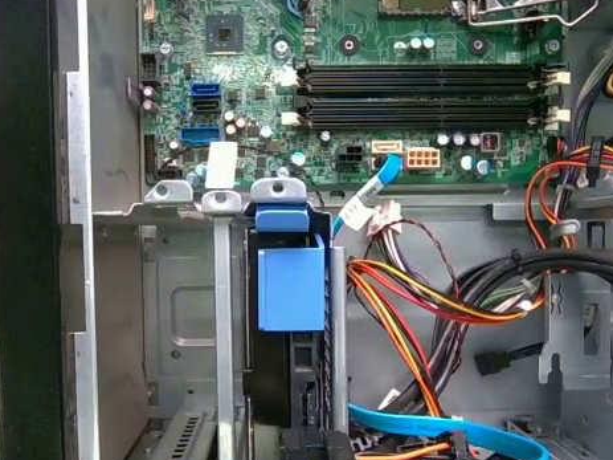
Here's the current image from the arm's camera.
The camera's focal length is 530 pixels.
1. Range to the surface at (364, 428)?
22.2 cm
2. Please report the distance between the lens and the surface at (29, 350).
14.5 cm
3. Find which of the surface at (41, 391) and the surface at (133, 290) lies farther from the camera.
the surface at (133, 290)
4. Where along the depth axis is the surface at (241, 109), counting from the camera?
30.5 cm
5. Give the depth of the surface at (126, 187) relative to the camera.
28.0 cm
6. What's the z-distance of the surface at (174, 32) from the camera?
30.3 cm
